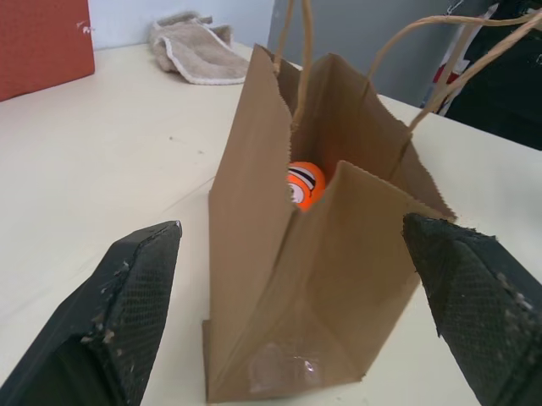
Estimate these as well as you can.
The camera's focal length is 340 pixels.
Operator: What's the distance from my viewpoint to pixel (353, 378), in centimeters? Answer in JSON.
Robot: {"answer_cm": 21.2}
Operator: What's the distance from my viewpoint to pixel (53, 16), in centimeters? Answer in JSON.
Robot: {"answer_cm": 40.8}
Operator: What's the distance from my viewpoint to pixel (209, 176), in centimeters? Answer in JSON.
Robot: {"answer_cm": 35.6}
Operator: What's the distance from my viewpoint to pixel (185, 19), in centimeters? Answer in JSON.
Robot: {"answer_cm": 66.9}
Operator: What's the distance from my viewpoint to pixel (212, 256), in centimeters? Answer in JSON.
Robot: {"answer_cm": 25.8}
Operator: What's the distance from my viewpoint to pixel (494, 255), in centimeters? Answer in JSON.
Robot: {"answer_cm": 6.9}
